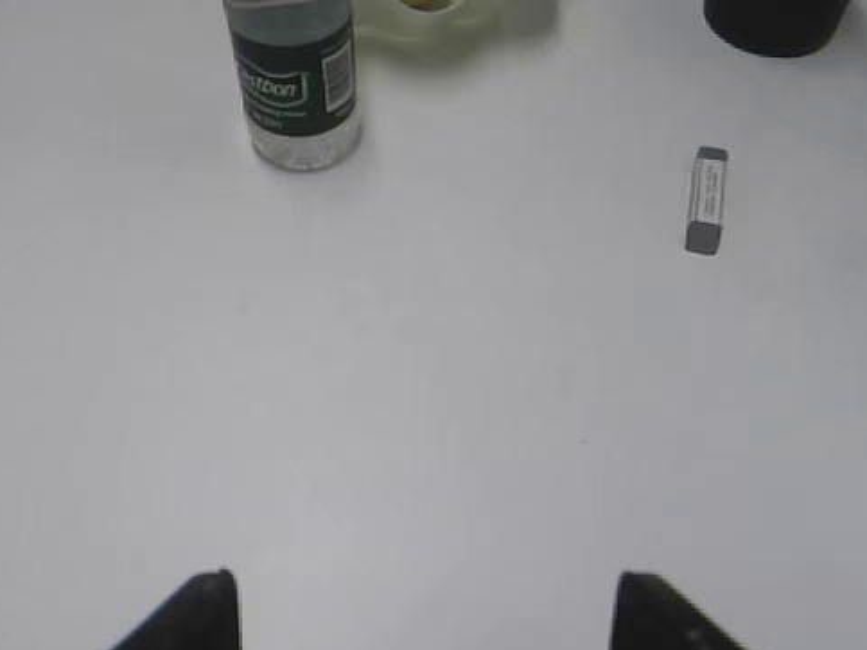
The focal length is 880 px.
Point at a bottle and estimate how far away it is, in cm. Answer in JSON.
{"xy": [289, 43], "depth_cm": 39.7}
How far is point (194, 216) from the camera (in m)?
0.445
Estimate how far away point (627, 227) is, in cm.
44.5
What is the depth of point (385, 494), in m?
0.365
